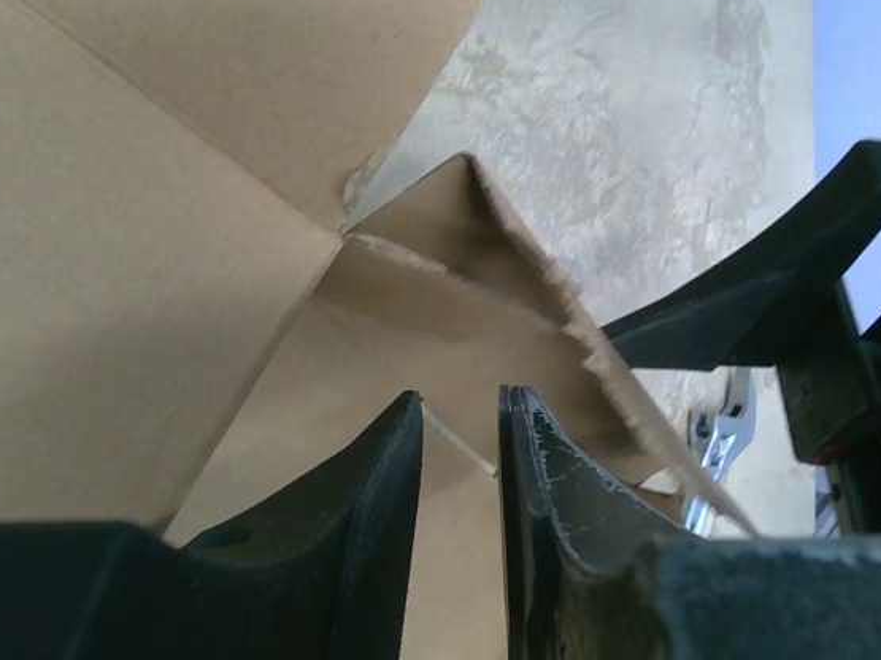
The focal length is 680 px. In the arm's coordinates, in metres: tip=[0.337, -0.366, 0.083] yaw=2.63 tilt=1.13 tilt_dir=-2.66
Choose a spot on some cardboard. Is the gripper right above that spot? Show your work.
Cardboard: at (132, 72)
Where the gripper would land: (300, 373)
Gap right in the picture ≈ -0.067 m
Gap up in the picture ≈ 0.055 m
Picture right, in the arm's axes = (cos(yaw), sin(yaw)) = (cos(2.63), sin(2.63)) = (-0.872, 0.490)
Picture up, in the arm's axes = (-sin(yaw), cos(yaw)) = (-0.490, -0.872)
Move = gap right × picture right + gap up × picture up = -0.067 × (-0.872, 0.490) + 0.055 × (-0.490, -0.872) = (0.031, -0.081) m
New position = tip + move = (0.337, -0.366) + (0.031, -0.081) = (0.368, -0.447) m
Length of the move = √(0.031² + (-0.081)²) = 0.087 m
Lined up (within 0.02 m)? 0.087 ≥ 0.02, so no
